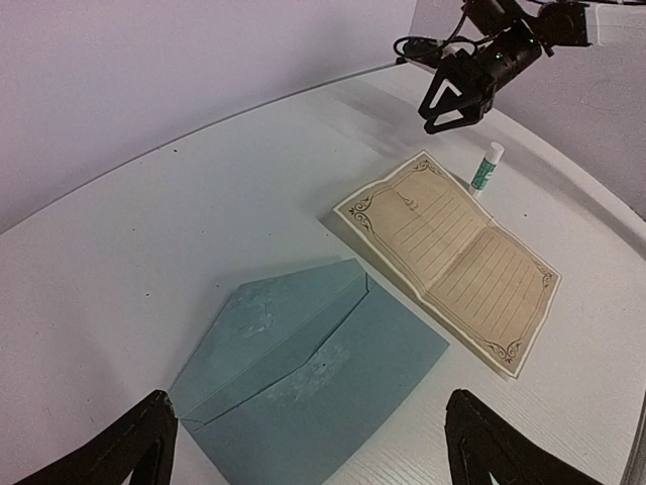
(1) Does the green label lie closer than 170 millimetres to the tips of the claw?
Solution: no
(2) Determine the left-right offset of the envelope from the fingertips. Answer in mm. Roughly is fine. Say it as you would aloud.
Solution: left: three millimetres
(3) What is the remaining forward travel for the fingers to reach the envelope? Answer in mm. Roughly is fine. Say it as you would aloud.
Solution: one hundred forty-nine millimetres
